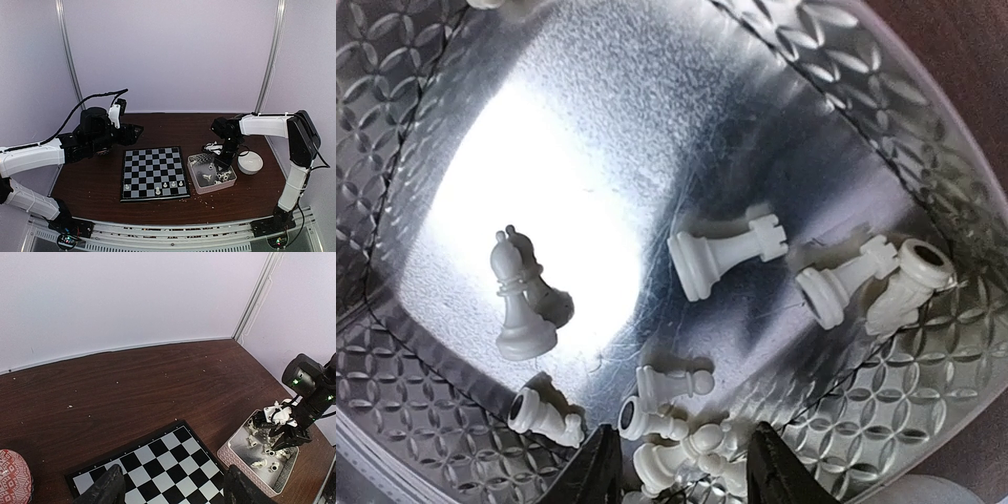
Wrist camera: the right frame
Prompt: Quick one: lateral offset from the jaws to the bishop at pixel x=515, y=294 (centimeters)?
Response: 4.9 left

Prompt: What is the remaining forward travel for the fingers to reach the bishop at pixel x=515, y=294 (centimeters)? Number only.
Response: 2.0

